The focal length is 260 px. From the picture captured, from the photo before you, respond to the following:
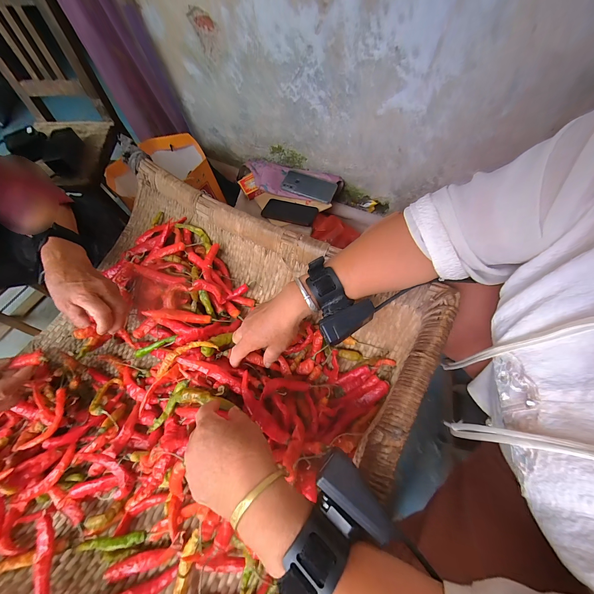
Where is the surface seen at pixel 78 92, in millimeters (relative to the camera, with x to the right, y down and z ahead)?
(-624, -583, 735)

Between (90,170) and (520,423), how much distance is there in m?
1.000

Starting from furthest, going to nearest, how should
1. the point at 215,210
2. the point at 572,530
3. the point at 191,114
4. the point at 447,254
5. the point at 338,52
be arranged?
the point at 191,114
the point at 338,52
the point at 215,210
the point at 447,254
the point at 572,530

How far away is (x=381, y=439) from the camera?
0.270 metres

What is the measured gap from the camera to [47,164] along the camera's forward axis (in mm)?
656

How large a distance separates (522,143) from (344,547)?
844 millimetres

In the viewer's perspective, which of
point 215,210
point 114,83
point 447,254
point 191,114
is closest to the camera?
point 447,254

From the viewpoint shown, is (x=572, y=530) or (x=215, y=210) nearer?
(x=572, y=530)

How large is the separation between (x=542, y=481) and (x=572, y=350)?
0.105 metres

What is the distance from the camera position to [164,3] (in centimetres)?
56.4

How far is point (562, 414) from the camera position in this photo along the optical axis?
200mm

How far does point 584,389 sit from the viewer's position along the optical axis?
194mm

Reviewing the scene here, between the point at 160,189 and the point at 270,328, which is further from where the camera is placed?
the point at 160,189

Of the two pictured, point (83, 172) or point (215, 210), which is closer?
point (215, 210)

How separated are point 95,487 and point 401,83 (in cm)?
90.4

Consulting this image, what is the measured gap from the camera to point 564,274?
204 mm

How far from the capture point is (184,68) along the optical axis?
0.676 meters

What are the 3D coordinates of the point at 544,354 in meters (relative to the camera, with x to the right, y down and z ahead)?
(0.217, 0.050, 0.226)

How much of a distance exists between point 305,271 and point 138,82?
0.725 metres

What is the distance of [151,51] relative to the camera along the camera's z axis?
2.122ft

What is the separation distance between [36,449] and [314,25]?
0.873 meters

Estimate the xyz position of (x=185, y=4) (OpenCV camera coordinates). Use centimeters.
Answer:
(-24.1, -63.2, 55.7)

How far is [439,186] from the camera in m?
0.759
